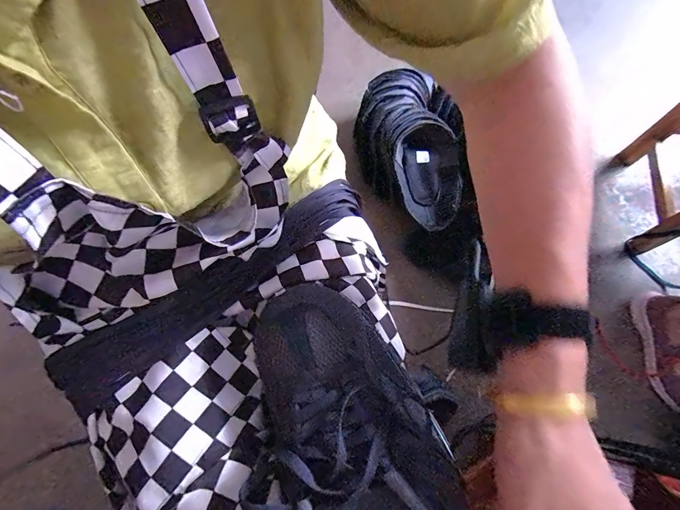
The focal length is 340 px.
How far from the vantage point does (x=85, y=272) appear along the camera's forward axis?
0.856ft

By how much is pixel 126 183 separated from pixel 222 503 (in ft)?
0.757

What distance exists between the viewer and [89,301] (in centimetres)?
26.9

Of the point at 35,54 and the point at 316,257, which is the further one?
the point at 316,257

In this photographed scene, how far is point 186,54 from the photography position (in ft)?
0.535

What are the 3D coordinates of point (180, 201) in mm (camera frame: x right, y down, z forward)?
(-104, -35, 219)

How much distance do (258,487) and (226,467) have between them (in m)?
0.028

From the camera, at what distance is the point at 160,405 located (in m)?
0.270

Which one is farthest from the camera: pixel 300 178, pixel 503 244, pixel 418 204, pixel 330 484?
pixel 418 204

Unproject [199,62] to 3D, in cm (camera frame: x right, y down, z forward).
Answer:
(-7.1, -9.7, 16.9)

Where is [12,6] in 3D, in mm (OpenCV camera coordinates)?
(-118, -90, 121)

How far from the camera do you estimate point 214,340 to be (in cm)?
31.2

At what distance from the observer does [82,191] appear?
16.0cm

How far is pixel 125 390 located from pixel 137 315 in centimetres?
6.2

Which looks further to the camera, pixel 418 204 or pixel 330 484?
pixel 418 204

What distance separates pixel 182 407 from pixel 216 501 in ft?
0.240

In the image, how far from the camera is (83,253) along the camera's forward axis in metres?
0.256

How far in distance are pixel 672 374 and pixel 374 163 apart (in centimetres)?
76.7

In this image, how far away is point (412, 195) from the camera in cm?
73.2

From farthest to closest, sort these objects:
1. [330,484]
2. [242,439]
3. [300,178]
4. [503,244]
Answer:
[300,178] > [242,439] > [503,244] > [330,484]

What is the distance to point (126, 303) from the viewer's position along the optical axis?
270mm

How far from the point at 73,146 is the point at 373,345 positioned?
0.790 ft
